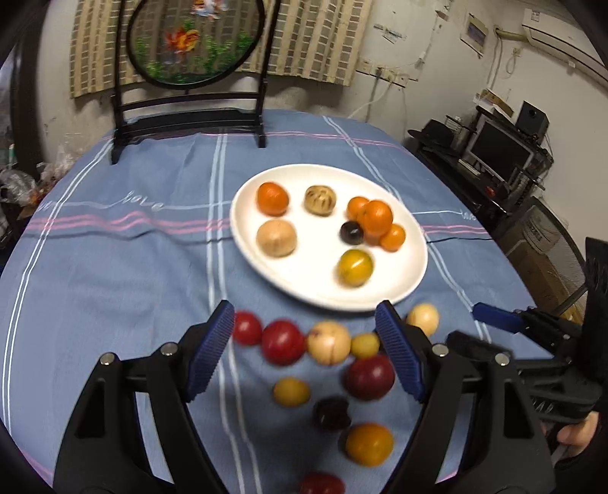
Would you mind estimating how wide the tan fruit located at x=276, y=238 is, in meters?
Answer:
0.043
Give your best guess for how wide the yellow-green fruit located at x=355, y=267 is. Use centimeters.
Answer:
3.9
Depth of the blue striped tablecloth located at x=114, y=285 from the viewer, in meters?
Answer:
0.189
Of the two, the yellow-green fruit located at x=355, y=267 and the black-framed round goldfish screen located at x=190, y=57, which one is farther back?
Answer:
black-framed round goldfish screen
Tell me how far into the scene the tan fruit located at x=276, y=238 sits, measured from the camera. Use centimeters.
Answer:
24.1
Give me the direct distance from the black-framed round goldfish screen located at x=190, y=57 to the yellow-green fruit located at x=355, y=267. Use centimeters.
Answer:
50.6
